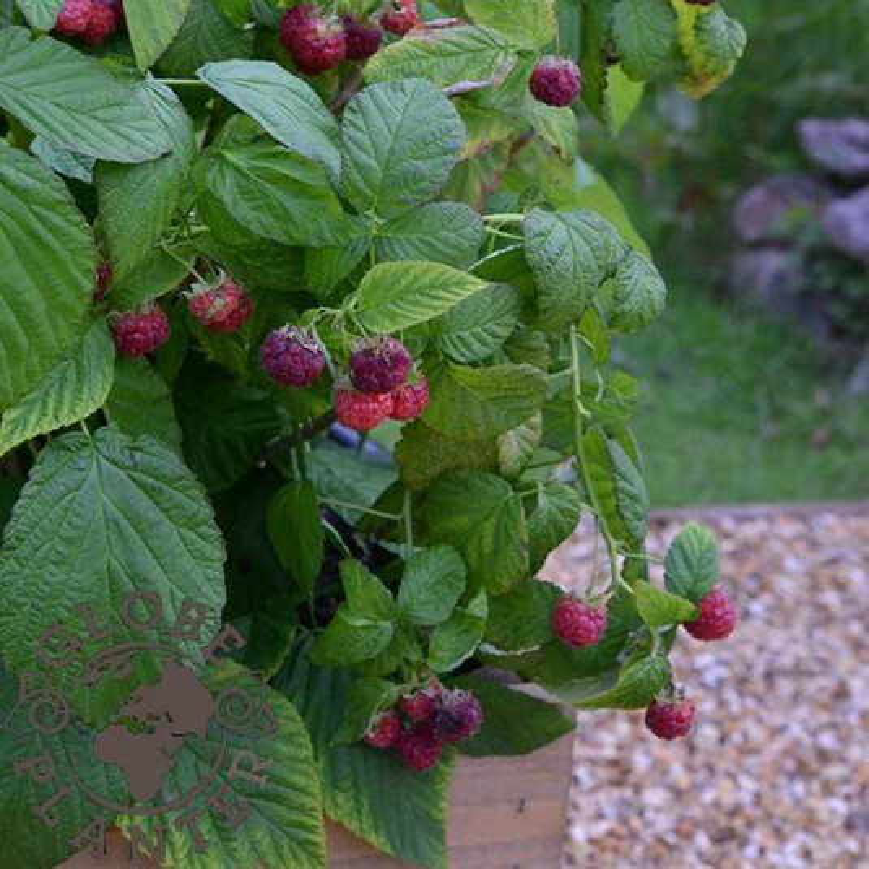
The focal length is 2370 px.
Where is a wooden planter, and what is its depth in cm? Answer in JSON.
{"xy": [479, 817], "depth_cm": 89.7}
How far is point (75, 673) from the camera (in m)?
0.721
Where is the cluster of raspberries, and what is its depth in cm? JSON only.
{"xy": [673, 700], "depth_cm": 81.4}
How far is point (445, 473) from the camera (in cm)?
80.2
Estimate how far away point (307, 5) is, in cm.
75.6
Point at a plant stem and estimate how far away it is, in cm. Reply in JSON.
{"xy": [583, 458], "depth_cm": 82.1}
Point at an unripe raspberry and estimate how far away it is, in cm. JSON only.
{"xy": [293, 358], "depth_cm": 69.2}
